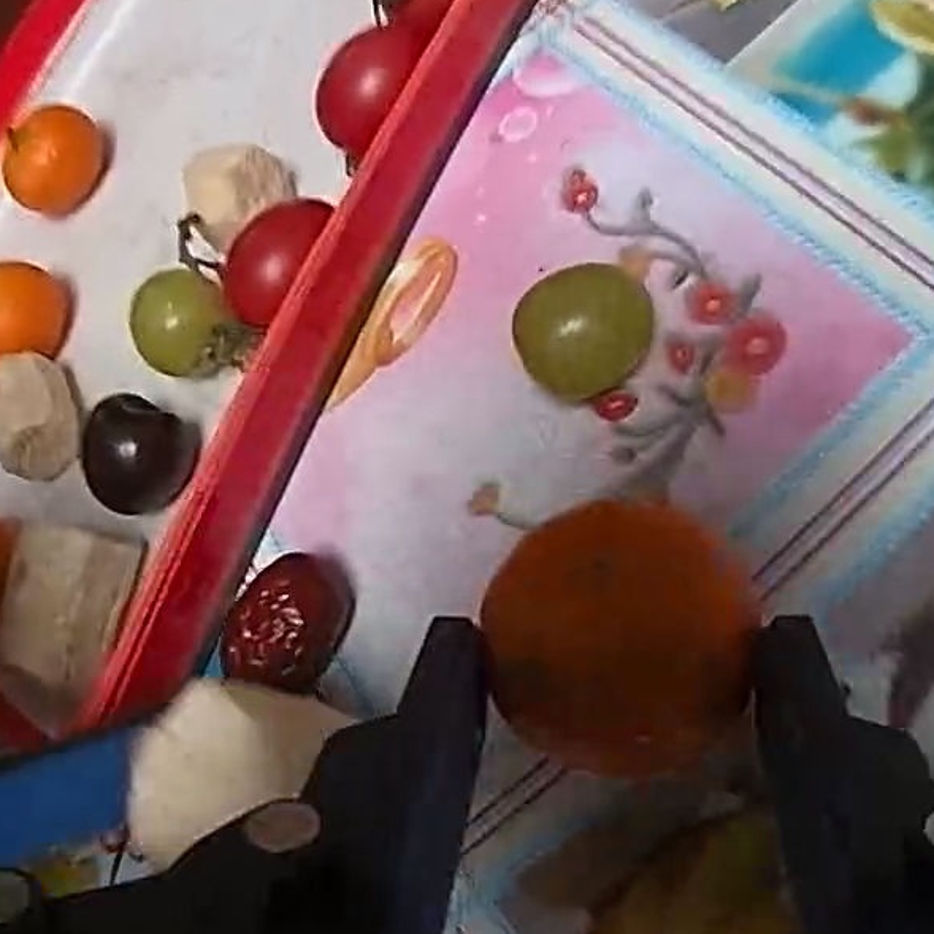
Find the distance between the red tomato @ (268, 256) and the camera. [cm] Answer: 20 centimetres
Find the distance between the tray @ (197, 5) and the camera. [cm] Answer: 29 centimetres
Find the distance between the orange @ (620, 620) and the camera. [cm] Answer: 11 centimetres
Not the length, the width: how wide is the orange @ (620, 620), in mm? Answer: 32 millimetres
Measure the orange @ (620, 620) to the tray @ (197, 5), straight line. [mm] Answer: 281 millimetres
